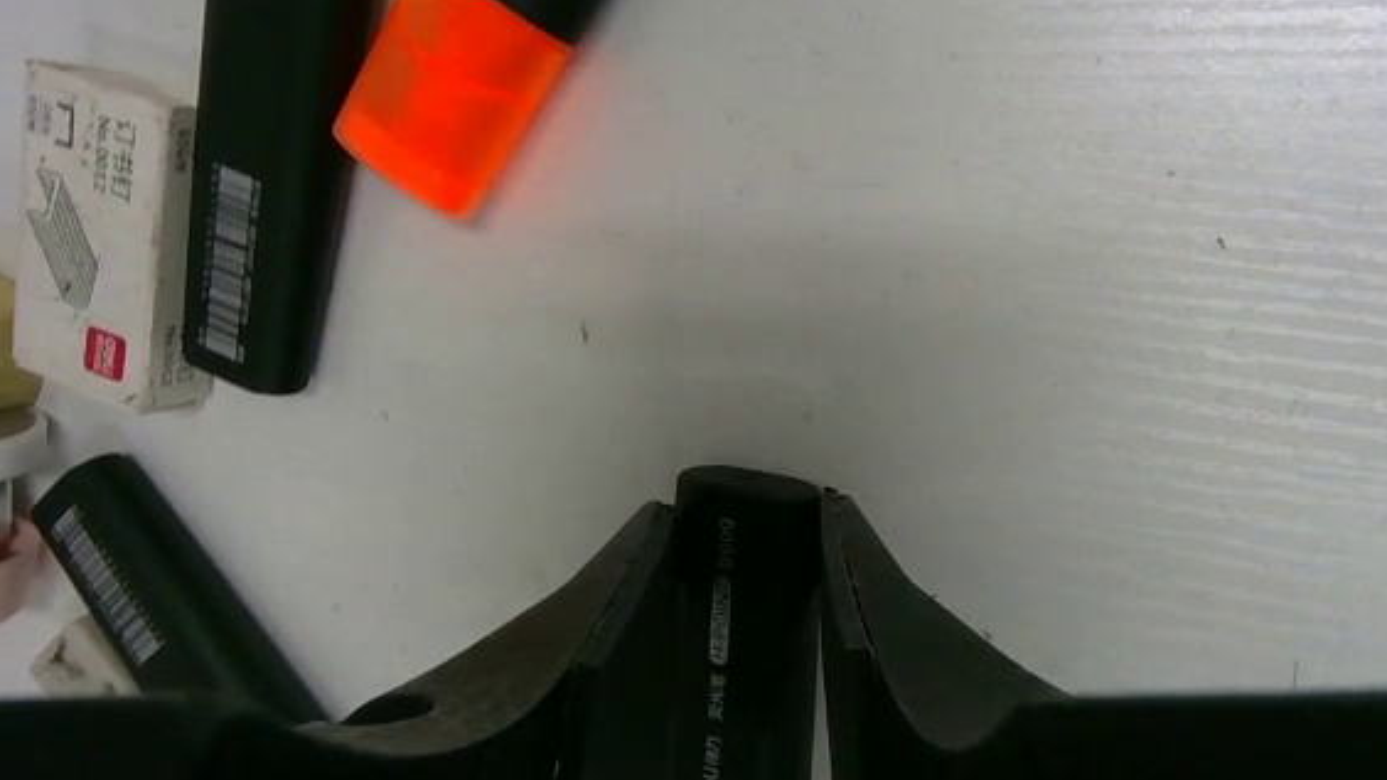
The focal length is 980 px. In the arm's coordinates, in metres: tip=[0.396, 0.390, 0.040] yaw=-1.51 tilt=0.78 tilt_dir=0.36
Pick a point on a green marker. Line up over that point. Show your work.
Green marker: pixel (746, 532)
Going straight down, the gripper lands at: (752, 519)
Error right in the picture ≈ 0.001 m
Error up in the picture ≈ 0.000 m
Picture right, in the arm's axes = (cos(yaw), sin(yaw)) = (cos(-1.51), sin(-1.51)) = (0.061, -0.998)
Picture up, in the arm's axes = (-sin(yaw), cos(yaw)) = (0.998, 0.061)
Move = error right * picture right + error up * picture up = 0.001 * (0.061, -0.998) + 0.000 * (0.998, 0.061) = (0.000, -0.001) m
New position = tip + move = (0.396, 0.390) + (0.000, -0.001) = (0.396, 0.389) m
Distance to move = sqrt(0.000^2 + (-0.001)^2) = 0.001 m
Already lined up (within 0.02 m)? 0.001 < 0.02, so yes
